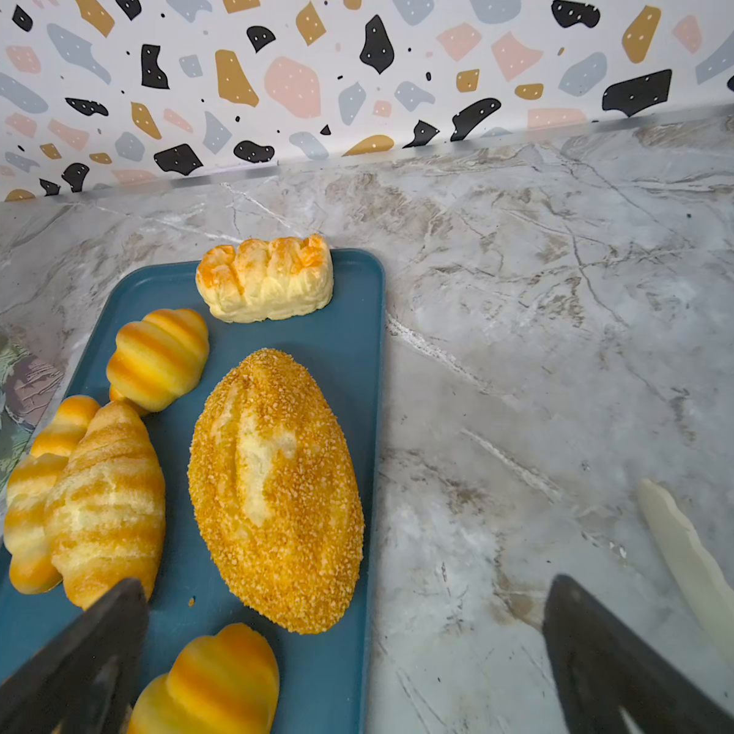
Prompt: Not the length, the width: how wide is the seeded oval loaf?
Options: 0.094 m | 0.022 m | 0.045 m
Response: 0.094 m

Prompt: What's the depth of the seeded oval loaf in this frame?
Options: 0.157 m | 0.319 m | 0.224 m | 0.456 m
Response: 0.224 m

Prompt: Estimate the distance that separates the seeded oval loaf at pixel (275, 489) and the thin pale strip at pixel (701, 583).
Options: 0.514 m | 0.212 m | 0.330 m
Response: 0.212 m

